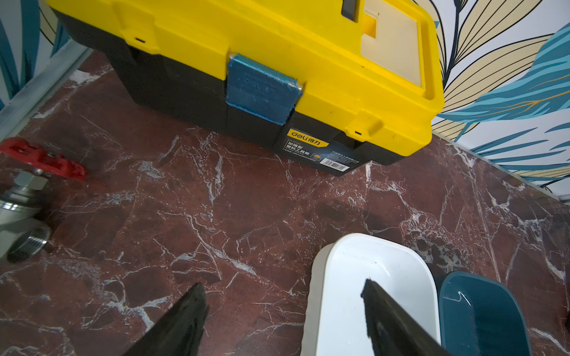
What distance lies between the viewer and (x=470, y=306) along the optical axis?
1.129ft

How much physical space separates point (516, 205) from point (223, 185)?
0.679 m

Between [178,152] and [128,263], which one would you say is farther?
[178,152]

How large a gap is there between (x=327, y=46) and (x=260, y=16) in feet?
0.181

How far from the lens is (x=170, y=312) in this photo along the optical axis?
0.239 feet

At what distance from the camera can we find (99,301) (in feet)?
0.682

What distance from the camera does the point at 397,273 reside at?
0.300 m

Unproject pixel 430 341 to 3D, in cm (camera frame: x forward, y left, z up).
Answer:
(6.1, -4.5, -4.7)

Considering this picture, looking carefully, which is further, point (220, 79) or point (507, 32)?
point (507, 32)

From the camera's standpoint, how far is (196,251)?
247 mm

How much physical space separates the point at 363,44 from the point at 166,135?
0.858 feet

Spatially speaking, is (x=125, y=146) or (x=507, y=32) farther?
(x=507, y=32)

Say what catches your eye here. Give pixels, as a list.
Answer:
- red handle (43,160)

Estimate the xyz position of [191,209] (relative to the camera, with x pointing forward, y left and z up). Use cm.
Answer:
(26.0, 12.1, -3.9)

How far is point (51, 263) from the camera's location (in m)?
0.205

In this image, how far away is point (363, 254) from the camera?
1.001 ft

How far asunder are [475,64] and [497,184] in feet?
0.985

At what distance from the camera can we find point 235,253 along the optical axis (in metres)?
0.260
